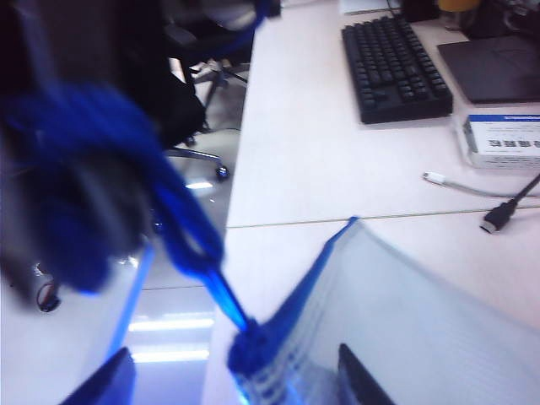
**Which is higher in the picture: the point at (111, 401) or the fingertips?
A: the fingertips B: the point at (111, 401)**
A

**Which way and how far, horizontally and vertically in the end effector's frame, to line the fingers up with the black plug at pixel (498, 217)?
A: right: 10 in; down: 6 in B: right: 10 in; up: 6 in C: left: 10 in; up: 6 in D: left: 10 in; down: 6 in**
A

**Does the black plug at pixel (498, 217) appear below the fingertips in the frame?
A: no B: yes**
A

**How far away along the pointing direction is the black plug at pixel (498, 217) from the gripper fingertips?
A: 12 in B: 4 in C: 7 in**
A

